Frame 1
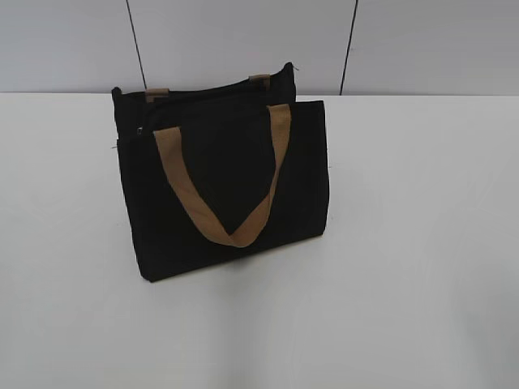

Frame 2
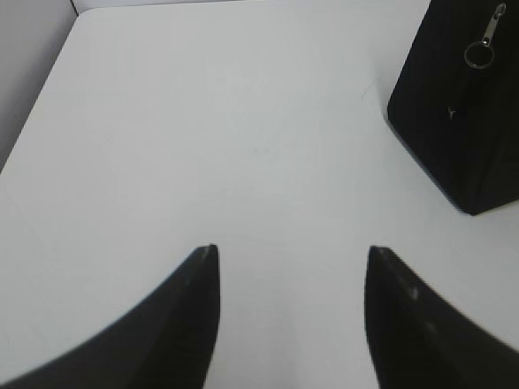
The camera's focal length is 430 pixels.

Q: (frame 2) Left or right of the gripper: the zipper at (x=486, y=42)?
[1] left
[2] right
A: 2
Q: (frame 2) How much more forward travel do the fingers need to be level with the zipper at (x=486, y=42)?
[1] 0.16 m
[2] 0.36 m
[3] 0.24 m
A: 3
